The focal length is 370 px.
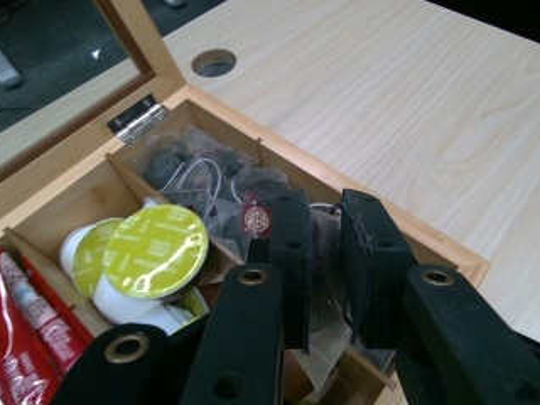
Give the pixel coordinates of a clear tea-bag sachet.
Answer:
(324,313)

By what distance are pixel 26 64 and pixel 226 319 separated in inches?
74.94

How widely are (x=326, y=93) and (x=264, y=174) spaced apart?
0.18 metres

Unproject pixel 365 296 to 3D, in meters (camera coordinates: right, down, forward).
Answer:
(0.021, 0.021, 0.080)

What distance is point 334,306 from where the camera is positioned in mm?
108

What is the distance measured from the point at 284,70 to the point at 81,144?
0.23 meters

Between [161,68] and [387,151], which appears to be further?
[387,151]

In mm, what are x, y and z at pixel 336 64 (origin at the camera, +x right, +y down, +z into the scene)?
(72, -148, 390)

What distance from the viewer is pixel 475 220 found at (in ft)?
0.90

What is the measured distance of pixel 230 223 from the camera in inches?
8.70

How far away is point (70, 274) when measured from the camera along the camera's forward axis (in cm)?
23.2

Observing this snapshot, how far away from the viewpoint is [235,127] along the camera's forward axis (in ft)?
0.81

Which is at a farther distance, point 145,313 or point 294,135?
point 294,135

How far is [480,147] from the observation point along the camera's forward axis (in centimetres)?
31.4

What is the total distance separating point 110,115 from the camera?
9.83 inches

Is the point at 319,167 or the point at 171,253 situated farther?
the point at 319,167

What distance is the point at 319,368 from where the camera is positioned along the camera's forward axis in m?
0.11

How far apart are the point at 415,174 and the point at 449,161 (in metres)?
0.04
